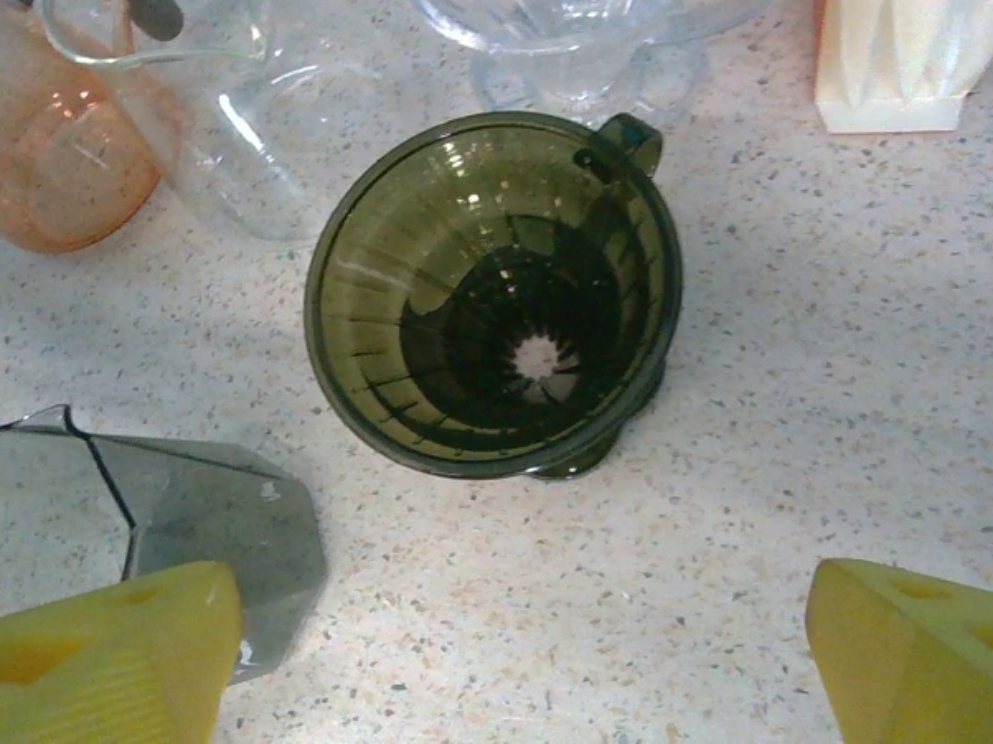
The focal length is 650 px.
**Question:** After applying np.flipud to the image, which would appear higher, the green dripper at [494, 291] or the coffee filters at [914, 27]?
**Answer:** the green dripper

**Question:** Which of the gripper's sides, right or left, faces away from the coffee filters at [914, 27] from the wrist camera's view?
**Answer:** left

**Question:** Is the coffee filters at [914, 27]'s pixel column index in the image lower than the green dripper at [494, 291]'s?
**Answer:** no

